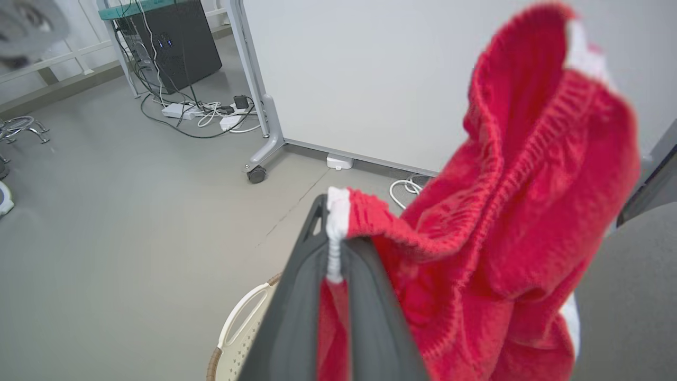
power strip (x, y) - [230, 122]
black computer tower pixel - [169, 48]
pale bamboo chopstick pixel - not in view
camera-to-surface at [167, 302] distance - 59 cm
